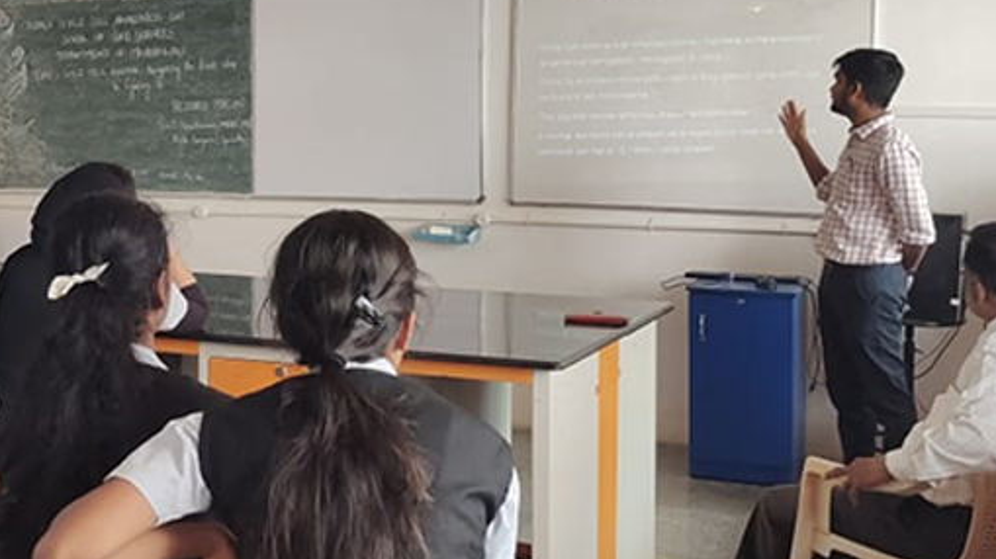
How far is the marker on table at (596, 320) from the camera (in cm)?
278.7
